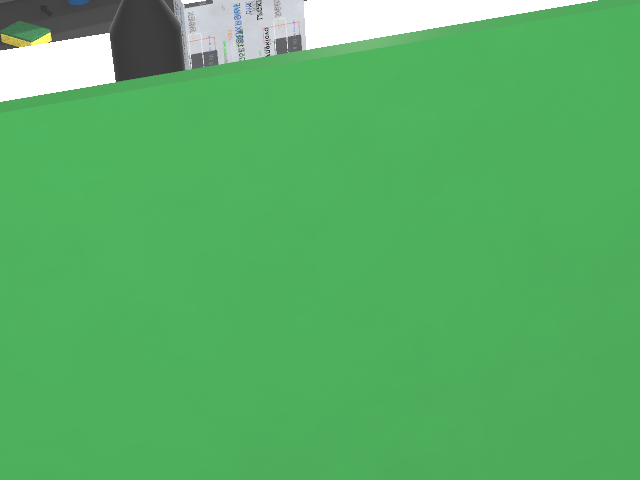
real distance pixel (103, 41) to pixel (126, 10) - 0.55 meters
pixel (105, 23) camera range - 3.45 meters
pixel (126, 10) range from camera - 1.95 meters
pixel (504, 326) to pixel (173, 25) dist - 0.62 meters
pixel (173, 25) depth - 1.97 meters
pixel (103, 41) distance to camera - 2.49 meters
